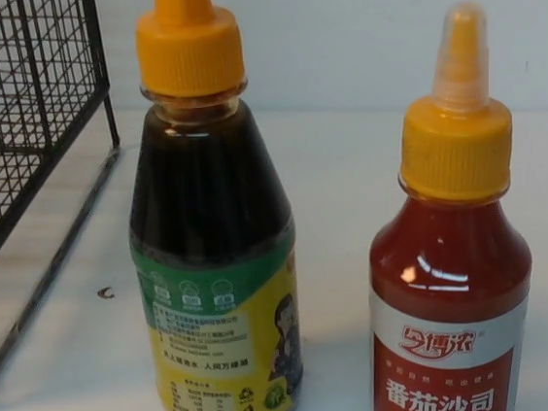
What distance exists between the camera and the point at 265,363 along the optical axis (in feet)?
1.06

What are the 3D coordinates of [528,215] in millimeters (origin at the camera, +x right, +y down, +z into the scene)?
(141, 5, 481)

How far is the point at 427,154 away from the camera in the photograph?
0.791ft

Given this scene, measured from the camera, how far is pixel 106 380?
0.38 m

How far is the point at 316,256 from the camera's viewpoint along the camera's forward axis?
17.98 inches

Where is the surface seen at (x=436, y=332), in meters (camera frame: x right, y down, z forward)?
(0.048, 0.038, 0.257)

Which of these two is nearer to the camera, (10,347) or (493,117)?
(493,117)

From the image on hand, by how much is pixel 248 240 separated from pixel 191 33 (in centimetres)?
6.8

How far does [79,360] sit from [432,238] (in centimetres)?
20.1

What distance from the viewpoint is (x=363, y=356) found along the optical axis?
1.256 ft

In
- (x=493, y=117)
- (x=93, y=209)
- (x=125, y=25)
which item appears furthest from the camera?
(x=125, y=25)

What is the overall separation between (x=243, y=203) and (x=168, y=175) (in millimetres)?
25

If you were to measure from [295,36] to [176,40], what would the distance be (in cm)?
33.0

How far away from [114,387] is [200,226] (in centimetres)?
12.3

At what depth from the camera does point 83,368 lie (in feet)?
1.27

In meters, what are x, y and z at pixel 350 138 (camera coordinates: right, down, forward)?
(0.050, -0.044, 0.578)

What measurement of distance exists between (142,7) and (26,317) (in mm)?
243

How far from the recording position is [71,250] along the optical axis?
47.5cm

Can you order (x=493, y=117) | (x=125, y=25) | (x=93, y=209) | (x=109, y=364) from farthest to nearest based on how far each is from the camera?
(x=125, y=25)
(x=93, y=209)
(x=109, y=364)
(x=493, y=117)

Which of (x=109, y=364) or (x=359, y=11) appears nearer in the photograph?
(x=109, y=364)

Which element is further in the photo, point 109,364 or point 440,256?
point 109,364

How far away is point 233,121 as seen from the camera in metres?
0.29

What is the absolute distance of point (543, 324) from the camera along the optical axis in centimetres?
39.4
